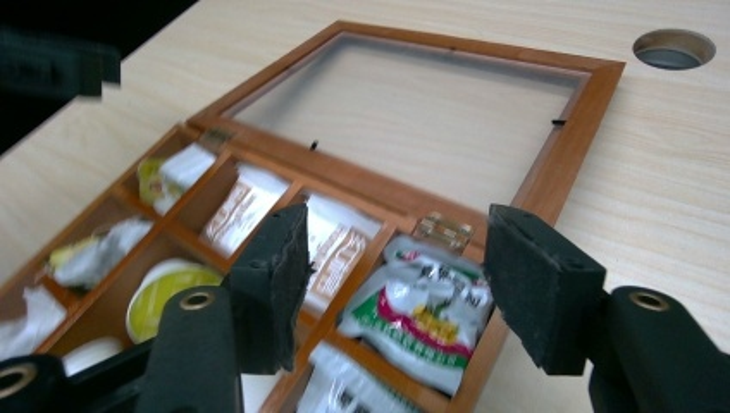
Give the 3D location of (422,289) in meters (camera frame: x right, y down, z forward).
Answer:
(0.026, 0.038, 0.170)

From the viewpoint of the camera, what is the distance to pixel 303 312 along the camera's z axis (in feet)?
0.566

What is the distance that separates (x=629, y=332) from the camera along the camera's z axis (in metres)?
0.057

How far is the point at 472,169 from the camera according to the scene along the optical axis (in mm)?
256

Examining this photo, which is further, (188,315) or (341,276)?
(341,276)

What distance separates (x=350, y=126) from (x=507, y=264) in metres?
0.239

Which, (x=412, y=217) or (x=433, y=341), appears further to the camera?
(x=412, y=217)

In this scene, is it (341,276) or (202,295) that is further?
(341,276)

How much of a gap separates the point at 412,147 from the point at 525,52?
115 millimetres

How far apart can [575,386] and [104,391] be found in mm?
191

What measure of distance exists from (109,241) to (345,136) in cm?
17.7

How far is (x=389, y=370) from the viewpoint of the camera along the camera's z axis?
148mm

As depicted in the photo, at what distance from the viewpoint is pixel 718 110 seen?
24.0 centimetres

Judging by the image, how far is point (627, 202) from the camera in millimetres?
219

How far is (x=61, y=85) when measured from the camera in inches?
7.28

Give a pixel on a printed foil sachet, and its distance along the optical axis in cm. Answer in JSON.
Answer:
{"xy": [420, 310], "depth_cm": 16.4}

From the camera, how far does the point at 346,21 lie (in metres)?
0.371

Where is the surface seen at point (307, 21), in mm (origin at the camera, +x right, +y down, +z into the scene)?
(-64, -207, 418)
